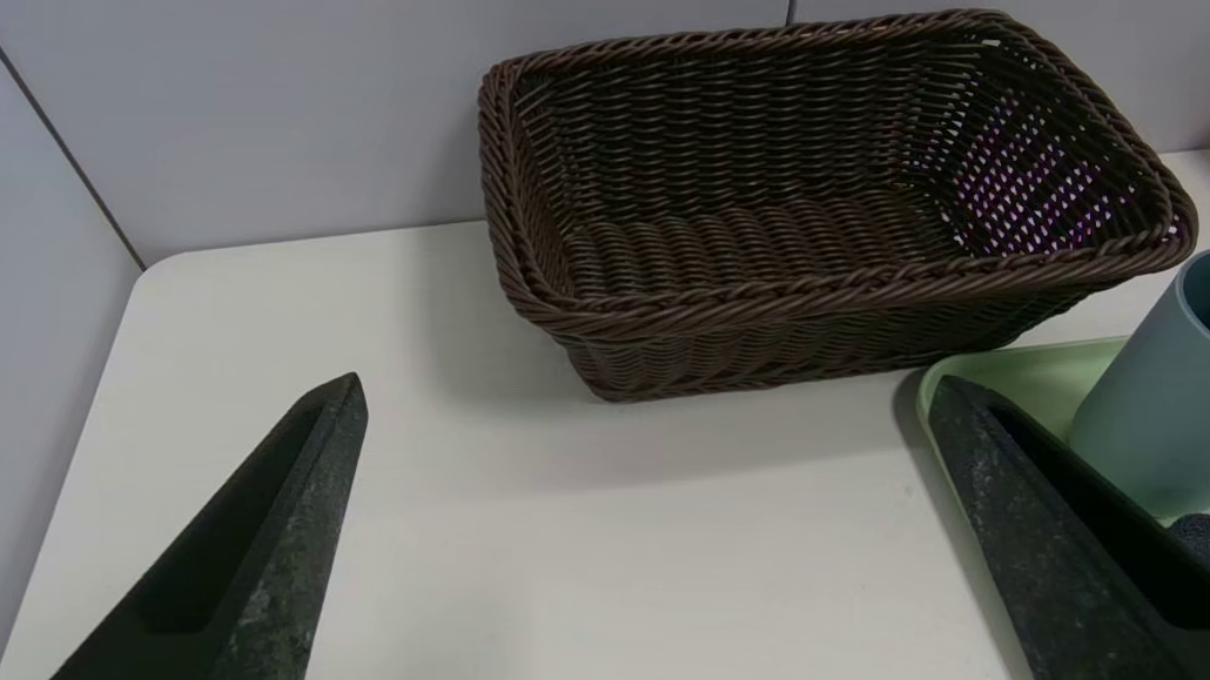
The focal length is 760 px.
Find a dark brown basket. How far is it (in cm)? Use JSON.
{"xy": [834, 295], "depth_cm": 29.4}
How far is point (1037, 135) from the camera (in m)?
0.386
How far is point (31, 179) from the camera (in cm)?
38.9
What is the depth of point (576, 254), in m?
0.444
